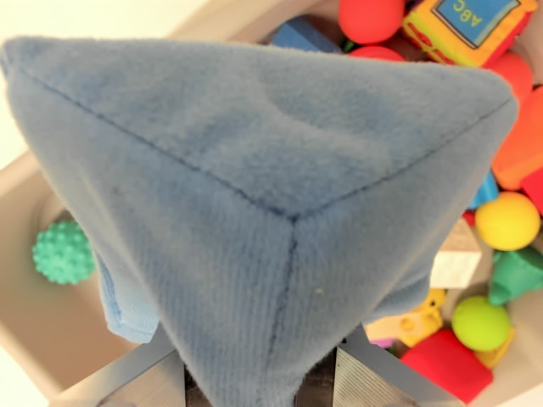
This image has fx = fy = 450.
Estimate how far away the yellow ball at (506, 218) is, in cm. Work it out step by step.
Physical size ≈ 5.4 cm
Edge pixels: (494, 200), (524, 246)
Size in the image = √((524 − 494)² + (246 − 200)²) = 55 px
Distance = focal length × physical size / size in the image = 450 × 5.4 / 55 = 44.2 cm
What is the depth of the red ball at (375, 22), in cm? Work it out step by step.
Physical size ≈ 5.3 cm
Edge pixels: (338, 22), (400, 22)
Size in the image = 400 − 338 = 62 px
Distance = focal length × physical size / size in the image = 450 × 5.3 / 62 = 38.5 cm
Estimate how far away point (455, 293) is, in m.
0.535
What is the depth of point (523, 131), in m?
0.434
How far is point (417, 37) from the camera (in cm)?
40.3
